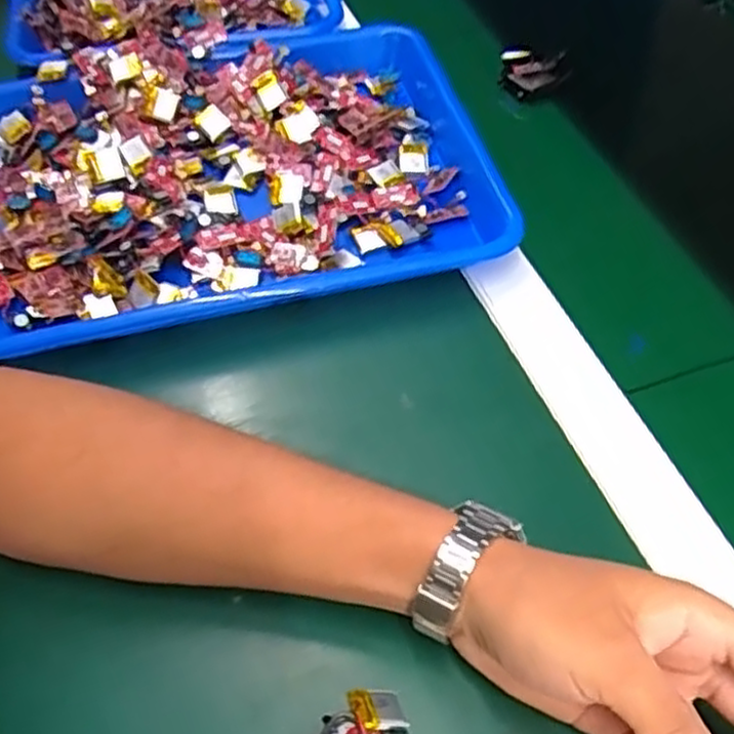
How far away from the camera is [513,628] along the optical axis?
25.6 centimetres

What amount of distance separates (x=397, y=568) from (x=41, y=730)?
0.525ft

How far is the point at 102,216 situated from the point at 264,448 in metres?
0.22

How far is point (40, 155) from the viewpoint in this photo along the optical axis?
0.50 meters

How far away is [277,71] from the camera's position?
1.771 ft

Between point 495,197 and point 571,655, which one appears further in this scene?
point 495,197

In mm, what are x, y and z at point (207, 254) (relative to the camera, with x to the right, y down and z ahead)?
(-94, -63, 455)

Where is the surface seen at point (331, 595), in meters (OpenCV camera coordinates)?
(-0.015, 0.095, 0.302)

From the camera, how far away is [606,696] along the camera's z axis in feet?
0.79

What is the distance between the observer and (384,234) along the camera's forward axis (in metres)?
0.47

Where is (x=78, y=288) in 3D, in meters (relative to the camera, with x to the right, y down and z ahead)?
(-0.165, -0.042, 0.439)

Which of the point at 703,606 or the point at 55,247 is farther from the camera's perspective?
the point at 55,247

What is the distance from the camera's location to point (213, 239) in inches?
18.11

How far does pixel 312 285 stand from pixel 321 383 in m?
0.05

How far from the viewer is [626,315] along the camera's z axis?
54.49 inches

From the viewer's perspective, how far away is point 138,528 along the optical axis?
0.991ft

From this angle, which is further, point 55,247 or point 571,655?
point 55,247

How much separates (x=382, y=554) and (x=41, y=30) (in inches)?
19.68

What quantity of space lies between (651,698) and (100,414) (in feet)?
0.76

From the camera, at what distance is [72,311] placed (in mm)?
427

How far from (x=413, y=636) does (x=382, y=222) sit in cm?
25.9
